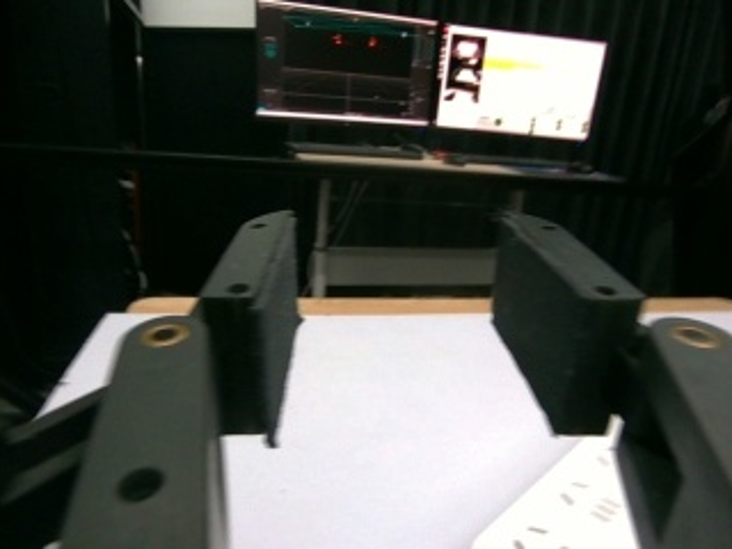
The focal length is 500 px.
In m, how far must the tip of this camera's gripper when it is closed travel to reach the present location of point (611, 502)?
0.17

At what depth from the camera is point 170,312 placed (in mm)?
496

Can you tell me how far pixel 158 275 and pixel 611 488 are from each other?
2.13 metres

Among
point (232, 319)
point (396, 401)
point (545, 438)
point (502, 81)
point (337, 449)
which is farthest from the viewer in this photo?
point (502, 81)

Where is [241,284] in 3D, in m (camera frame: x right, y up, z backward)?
(-0.021, -0.002, -0.082)

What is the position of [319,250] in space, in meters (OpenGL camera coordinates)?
(-0.176, 0.090, -1.851)

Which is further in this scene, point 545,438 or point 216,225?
point 216,225

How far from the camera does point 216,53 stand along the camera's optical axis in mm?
1828

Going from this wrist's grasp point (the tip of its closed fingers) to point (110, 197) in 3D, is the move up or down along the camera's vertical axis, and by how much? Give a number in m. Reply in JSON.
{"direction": "up", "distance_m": 0.224}

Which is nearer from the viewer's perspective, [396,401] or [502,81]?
[396,401]

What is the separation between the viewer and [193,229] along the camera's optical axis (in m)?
2.05

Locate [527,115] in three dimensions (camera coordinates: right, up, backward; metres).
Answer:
(0.603, 0.596, -1.858)

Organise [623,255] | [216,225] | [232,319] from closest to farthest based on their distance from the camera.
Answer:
[232,319] → [216,225] → [623,255]

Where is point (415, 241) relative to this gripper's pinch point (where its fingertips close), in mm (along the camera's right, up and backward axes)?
(219, 161, -2212)

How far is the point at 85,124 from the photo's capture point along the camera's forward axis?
1.35m

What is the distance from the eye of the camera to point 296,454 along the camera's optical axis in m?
0.28

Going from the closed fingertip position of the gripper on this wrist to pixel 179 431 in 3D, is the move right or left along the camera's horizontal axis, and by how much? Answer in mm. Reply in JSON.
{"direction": "left", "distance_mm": 30}

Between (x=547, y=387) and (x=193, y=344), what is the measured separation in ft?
0.20

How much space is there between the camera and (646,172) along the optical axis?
8.478 feet

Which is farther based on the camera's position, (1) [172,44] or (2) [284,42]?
(1) [172,44]

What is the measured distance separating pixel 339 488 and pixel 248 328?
0.20 m

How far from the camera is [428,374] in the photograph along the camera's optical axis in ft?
1.27

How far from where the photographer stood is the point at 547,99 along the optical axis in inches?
73.41

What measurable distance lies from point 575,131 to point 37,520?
2125 millimetres

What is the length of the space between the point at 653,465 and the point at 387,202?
2.22m

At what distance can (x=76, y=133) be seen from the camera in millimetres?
1346

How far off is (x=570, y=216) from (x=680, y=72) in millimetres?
865
